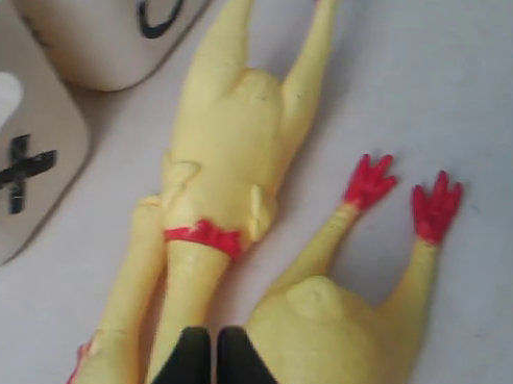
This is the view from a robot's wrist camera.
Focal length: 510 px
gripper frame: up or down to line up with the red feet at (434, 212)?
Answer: down
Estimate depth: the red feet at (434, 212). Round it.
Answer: 30 cm
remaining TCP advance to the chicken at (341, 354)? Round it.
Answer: 9 cm
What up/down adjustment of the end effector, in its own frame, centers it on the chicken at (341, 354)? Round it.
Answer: down by 6 cm
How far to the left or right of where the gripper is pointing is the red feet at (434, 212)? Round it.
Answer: right by 13 cm
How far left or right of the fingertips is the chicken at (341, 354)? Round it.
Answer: right by 5 cm
